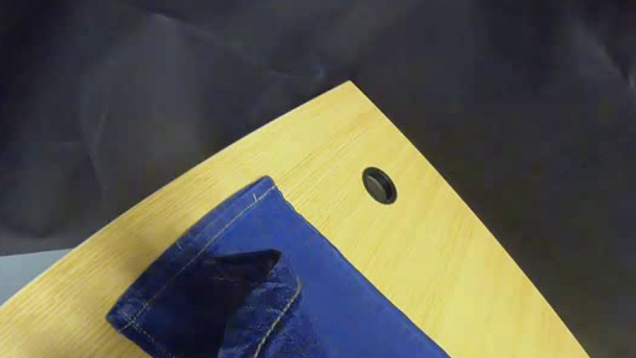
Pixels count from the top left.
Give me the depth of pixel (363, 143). Estimated at 21.2 in.
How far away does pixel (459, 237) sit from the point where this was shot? I'd estimate 21.5 in.
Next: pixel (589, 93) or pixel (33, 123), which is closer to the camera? The nearer one is pixel (589, 93).
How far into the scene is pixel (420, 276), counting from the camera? I'd estimate 17.3 in.
